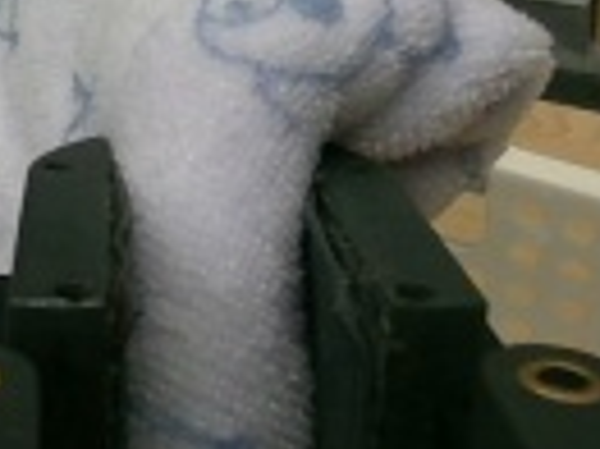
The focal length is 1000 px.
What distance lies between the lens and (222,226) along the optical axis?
8.8 cm

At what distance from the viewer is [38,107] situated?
11.1cm

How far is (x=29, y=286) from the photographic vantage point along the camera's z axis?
75 mm

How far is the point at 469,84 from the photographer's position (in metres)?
0.096

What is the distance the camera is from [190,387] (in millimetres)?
87

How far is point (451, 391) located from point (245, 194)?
24 millimetres

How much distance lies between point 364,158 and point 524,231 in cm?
21.8

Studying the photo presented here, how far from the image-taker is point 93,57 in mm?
104

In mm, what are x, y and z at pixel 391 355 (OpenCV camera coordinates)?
(6, 10, 77)

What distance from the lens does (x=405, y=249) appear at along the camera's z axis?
0.084m

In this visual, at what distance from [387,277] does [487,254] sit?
0.809ft

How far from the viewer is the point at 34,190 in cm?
8.8

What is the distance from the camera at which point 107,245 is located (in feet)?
0.264

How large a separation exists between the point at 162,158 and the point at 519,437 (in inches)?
1.56

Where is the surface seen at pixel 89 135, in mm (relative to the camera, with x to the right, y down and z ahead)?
(-22, -9, 102)

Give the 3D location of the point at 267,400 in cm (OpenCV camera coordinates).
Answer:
(-0.3, 1.5, 8.8)
